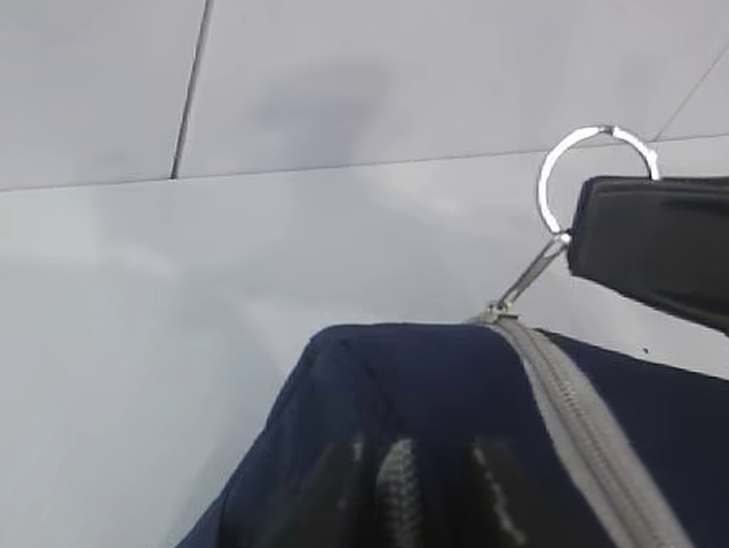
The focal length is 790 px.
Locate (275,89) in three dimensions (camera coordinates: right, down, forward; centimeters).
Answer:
(-4.7, -9.8, 42.9)

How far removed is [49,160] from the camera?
0.402 meters

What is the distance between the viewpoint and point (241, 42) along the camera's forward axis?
39.6cm

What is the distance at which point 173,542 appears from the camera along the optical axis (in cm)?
30.1

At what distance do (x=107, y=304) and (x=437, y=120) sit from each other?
241 mm

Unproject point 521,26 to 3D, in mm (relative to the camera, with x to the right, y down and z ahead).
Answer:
(93, -146, 471)

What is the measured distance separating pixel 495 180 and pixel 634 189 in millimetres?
363

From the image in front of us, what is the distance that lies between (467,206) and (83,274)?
0.243 metres

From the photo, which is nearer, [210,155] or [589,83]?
[210,155]

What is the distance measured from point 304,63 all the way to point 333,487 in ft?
1.166

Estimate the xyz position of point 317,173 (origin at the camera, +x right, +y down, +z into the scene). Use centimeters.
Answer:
(-2.8, -6.1, 48.6)

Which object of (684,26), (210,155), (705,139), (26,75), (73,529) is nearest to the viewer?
(73,529)

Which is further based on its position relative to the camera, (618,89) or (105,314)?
(618,89)

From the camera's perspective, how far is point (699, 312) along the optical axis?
0.186 meters

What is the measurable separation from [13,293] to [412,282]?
20.2cm

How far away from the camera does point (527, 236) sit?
0.511 m

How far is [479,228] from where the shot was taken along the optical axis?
1.645ft

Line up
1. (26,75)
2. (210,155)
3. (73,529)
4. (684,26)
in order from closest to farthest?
(73,529) → (26,75) → (210,155) → (684,26)

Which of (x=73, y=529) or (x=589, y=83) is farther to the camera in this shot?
(x=589, y=83)

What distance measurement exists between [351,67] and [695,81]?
0.308 meters

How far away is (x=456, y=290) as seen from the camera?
45.6cm

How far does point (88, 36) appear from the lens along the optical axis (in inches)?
14.10

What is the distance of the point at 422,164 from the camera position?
20.80 inches
